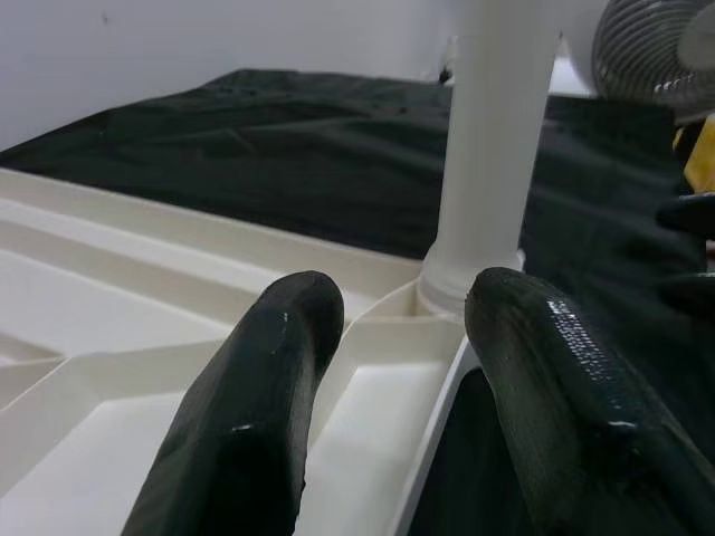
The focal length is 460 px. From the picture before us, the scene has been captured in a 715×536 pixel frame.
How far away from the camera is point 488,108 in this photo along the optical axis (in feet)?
0.587

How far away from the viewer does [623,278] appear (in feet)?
0.851

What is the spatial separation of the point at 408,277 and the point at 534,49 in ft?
0.420

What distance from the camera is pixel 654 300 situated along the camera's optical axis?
24.4 centimetres

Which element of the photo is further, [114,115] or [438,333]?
[114,115]

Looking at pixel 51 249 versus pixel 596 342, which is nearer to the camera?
pixel 596 342

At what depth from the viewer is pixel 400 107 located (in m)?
0.488

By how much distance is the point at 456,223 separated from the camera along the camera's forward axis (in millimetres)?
211

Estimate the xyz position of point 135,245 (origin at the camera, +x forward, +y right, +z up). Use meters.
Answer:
(0.303, -0.153, 0.014)

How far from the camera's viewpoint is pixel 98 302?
0.272 metres

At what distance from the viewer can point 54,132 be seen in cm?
49.1

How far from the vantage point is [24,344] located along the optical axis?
0.239m

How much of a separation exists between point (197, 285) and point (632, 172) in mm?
342

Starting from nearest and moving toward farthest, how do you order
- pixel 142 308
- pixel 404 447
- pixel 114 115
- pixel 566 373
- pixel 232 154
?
pixel 566 373
pixel 404 447
pixel 142 308
pixel 232 154
pixel 114 115

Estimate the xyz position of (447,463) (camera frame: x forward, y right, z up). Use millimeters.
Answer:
(176, 33, -77)

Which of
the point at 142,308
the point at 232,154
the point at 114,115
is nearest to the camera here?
the point at 142,308

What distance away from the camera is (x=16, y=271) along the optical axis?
303 mm

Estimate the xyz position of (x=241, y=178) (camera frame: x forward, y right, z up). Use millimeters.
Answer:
(377, -100, 74)

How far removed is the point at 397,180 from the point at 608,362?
304 mm

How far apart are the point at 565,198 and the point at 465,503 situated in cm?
24.8

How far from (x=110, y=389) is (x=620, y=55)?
0.678 m

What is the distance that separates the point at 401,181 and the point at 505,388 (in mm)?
285

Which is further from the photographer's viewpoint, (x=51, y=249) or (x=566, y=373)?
(x=51, y=249)
